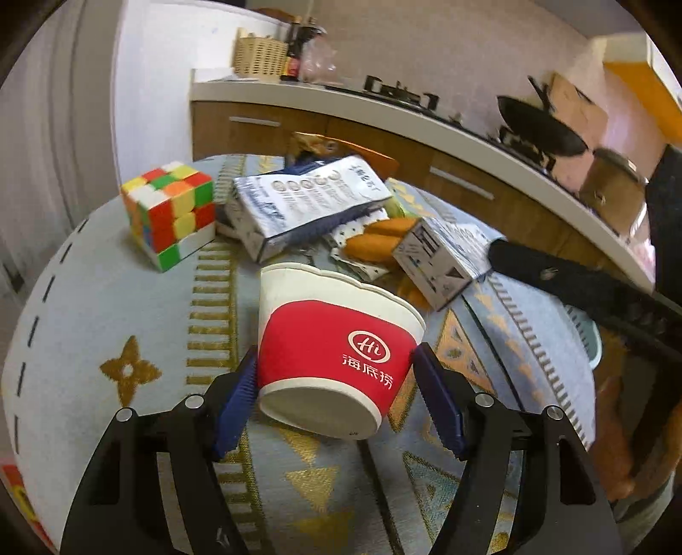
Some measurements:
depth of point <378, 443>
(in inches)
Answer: 4.8 inches
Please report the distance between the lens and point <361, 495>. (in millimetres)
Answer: 100 millimetres
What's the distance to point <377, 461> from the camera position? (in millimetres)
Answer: 115 millimetres
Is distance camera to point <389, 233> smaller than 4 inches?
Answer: Nope
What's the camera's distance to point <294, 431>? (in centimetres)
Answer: 11.7 centimetres
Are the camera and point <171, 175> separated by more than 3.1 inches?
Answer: Yep
